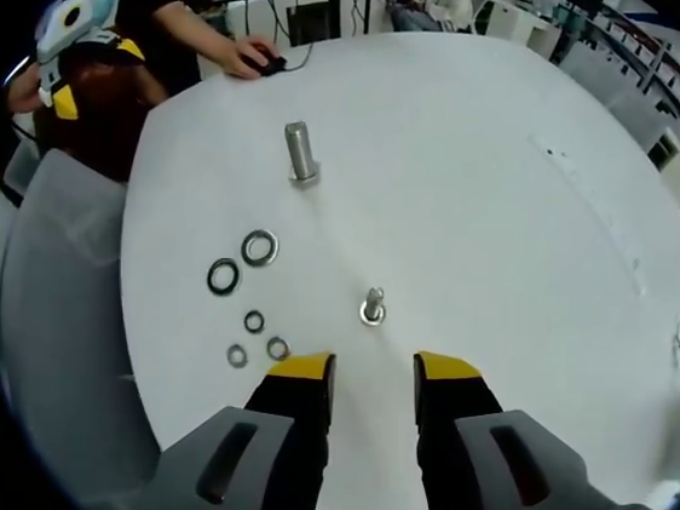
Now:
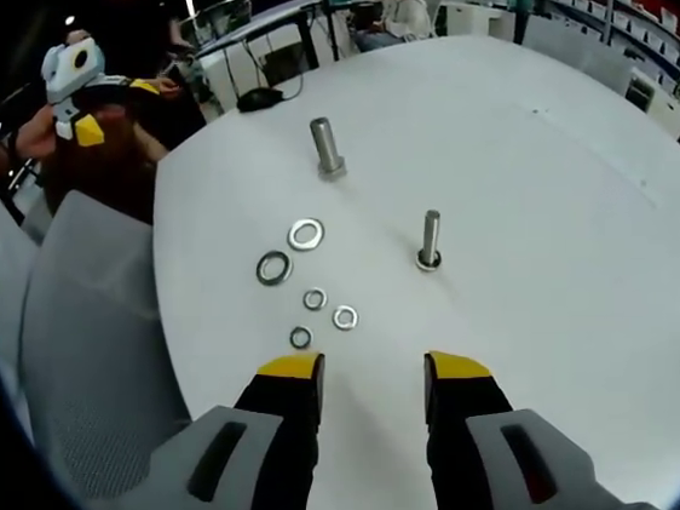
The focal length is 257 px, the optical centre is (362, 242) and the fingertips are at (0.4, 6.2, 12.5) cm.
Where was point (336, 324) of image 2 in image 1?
[270, 353]
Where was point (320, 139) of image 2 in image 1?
[294, 146]
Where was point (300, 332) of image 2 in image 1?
[237, 351]
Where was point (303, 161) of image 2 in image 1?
[277, 159]
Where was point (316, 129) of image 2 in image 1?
[291, 134]
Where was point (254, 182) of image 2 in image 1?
[225, 169]
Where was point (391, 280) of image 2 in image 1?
[332, 322]
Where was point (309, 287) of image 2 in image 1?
[252, 307]
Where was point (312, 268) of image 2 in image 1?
[260, 286]
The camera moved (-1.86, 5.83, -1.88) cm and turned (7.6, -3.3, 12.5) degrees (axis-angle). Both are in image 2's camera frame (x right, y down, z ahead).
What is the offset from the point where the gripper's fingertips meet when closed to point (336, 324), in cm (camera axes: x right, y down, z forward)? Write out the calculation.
Same point in image 1: (270, 353)
Lens distortion: too large to triangulate
Depth by eye ≈ 18.3 cm
Right of the camera ≈ -1.9 cm
Down from the camera ≈ 6.0 cm
From the fingertips = (right, down, depth) − fingertips = (-1.9, 6.0, 18.3) − (0.4, 6.2, 12.5) = (-2.3, -0.2, 5.8) cm
If I closed now, would that point be between the fingertips? no
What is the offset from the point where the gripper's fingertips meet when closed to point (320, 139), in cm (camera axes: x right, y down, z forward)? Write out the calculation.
Same point in image 1: (294, 146)
Lens distortion: small
Corrected for the turn = (294, 146) rotated by (-7.6, 3.3, -12.5) degrees = (297, 198)
Parallax in y = 198 − 139 = 59 px
Pixels from centre = 198 − 242 = -44 px
Depth = (focal length × move down − pixels from centre × move ahead) ÷ parallax = (257 × 5.83 − (-44) × (-1.88)) ÷ 59 = (1498.31 − 82.72) ÷ 59 = 1415.59 ÷ 59 = 24.0 cm
Right of the camera ≈ -4.3 cm
Down from the camera ≈ -10.3 cm
From the fingertips = (right, down, depth) − fingertips = (-4.3, -10.3, 24.0) − (0.4, 6.2, 12.5) = (-4.7, -16.5, 11.5) cm
If I closed now, would that point be between the fingertips? no
